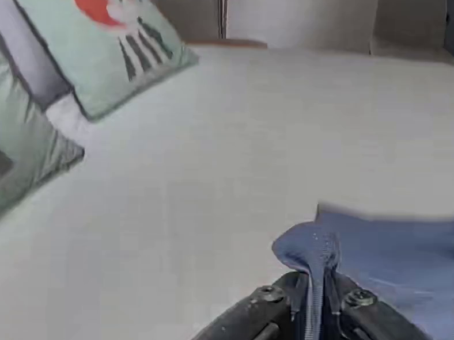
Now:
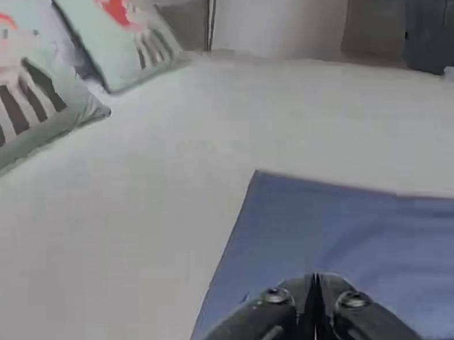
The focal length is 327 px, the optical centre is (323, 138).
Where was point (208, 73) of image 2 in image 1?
[215, 80]
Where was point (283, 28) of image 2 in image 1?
[305, 8]
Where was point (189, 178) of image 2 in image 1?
[184, 309]
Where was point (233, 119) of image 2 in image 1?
[250, 165]
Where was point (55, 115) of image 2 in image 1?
out of view
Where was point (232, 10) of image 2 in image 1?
out of view
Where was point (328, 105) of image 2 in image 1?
[380, 130]
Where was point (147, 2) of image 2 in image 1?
out of view
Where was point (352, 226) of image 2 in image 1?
out of view
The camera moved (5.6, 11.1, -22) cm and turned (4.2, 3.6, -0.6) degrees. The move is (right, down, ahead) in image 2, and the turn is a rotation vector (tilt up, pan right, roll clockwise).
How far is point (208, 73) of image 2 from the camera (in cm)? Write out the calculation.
In image 1: (215, 80)
Lens distortion: too large to triangulate
Depth by eye ≈ 99.4 cm
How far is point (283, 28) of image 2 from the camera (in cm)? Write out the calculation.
In image 1: (305, 8)
Lens distortion: too large to triangulate
Depth by eye ≈ 270.4 cm
